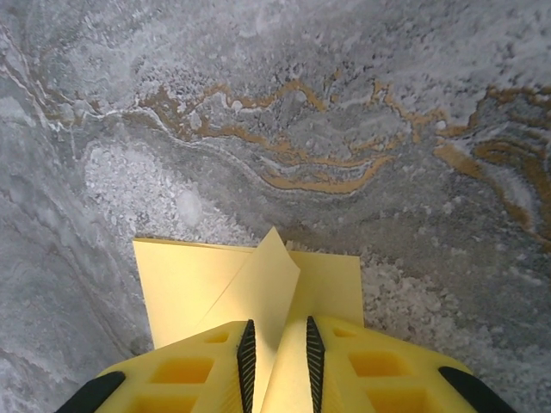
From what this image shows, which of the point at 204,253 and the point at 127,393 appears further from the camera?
the point at 204,253

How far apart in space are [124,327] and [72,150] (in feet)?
0.274

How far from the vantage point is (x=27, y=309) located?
0.218 metres

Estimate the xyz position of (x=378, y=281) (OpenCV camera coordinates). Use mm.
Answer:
(25, 18, 82)

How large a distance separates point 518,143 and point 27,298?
0.265m

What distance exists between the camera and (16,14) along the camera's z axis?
0.150 metres

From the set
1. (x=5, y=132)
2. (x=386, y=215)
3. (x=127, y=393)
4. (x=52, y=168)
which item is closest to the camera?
(x=127, y=393)

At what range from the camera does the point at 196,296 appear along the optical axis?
4.73 inches

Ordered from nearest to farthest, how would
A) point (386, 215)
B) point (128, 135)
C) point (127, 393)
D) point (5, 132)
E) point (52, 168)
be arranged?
1. point (127, 393)
2. point (386, 215)
3. point (128, 135)
4. point (52, 168)
5. point (5, 132)

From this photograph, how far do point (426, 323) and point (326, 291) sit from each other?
0.97 inches

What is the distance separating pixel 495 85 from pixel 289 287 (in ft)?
0.216

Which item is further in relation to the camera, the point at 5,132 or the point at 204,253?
the point at 5,132

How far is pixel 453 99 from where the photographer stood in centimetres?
6.5

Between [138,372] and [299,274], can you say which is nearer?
[138,372]

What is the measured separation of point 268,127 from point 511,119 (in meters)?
0.054

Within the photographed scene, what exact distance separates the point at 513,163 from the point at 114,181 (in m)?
0.131

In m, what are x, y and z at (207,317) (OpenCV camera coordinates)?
(-0.025, 0.039, 0.119)

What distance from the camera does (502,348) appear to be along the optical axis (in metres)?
0.070

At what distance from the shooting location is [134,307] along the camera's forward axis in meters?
0.146

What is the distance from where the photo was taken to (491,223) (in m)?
0.066

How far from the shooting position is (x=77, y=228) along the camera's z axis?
0.523 ft

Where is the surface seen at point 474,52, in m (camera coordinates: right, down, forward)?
(0.037, -0.029, 0.062)

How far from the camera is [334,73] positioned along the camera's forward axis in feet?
0.253
